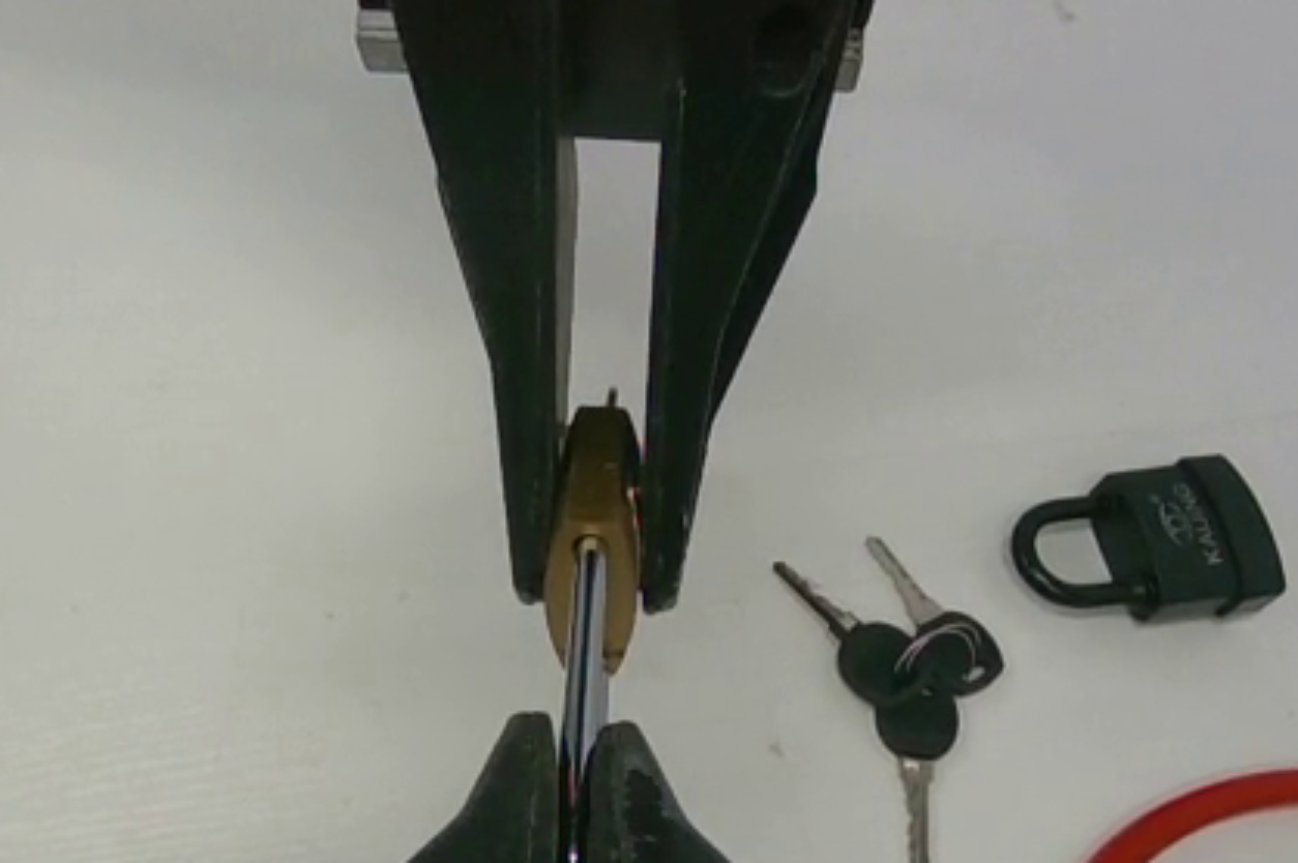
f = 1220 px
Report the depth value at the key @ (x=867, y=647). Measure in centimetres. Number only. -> 38.8
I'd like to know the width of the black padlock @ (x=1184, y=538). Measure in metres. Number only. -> 0.053
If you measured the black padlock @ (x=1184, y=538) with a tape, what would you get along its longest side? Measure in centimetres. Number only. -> 8.5
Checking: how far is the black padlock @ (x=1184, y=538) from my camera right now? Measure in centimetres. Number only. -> 40.9
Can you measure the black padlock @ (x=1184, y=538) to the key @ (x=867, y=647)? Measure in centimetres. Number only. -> 12.0
